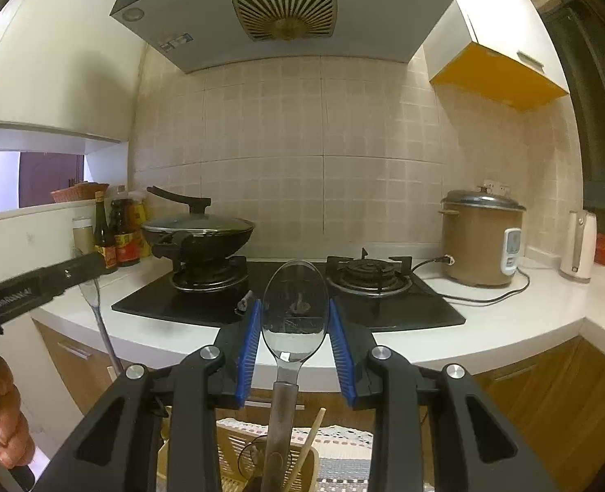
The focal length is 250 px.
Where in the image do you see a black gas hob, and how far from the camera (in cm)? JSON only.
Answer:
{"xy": [426, 310], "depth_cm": 44.6}

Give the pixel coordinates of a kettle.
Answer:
[579, 245]

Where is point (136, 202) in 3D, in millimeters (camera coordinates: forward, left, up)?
(821, 647, 168)

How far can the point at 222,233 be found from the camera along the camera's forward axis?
521mm

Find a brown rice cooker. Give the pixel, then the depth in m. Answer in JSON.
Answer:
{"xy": [481, 241], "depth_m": 0.529}

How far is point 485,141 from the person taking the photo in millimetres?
769

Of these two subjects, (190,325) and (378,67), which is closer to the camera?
(190,325)

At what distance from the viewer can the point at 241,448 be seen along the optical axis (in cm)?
17.3

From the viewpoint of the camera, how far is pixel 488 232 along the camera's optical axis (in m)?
0.511

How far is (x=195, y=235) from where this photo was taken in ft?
1.573

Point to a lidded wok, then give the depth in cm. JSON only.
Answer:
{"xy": [199, 233], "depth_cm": 48.1}

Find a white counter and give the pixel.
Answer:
(522,323)

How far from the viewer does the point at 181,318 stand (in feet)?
1.388

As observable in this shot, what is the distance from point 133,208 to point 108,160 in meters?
0.334

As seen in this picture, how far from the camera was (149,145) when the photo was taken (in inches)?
33.43

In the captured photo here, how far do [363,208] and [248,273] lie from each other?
1.517ft

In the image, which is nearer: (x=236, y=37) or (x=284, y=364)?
(x=284, y=364)

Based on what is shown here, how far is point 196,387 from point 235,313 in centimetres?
41.5

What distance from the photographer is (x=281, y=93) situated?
792 millimetres

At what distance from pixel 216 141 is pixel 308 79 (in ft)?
1.355

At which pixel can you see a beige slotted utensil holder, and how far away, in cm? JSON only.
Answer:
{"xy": [235, 454], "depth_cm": 18.0}

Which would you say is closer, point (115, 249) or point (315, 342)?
point (315, 342)

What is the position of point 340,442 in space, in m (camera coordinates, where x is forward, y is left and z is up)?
(0.277, -0.056, -0.280)
